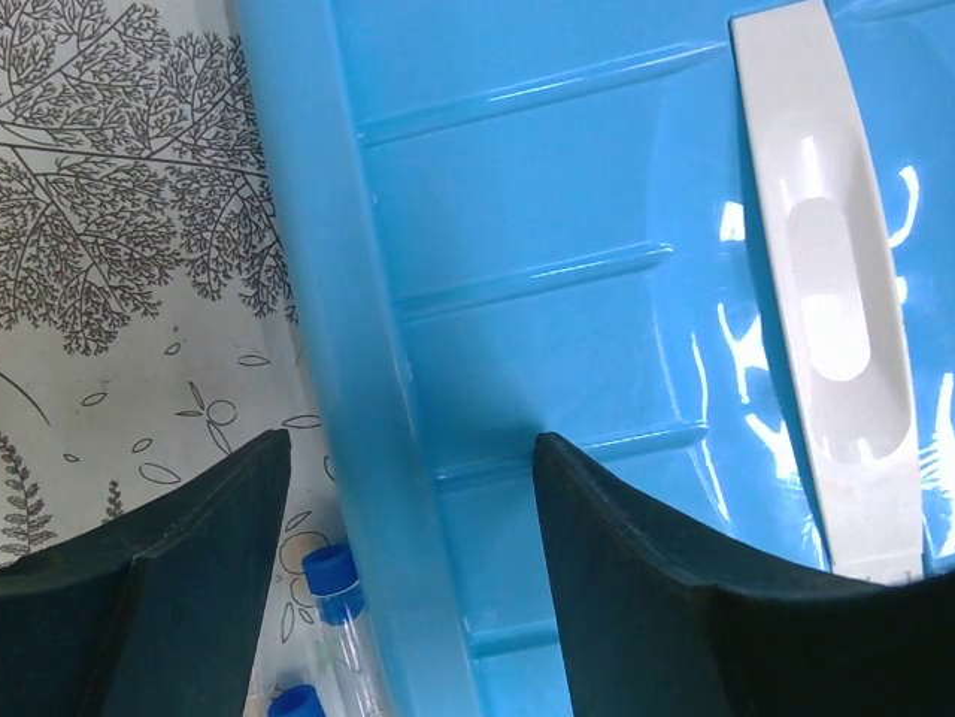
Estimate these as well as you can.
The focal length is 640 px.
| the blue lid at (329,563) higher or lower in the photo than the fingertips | lower |
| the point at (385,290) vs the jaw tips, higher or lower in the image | higher |
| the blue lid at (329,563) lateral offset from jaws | left: 0.02 meters |
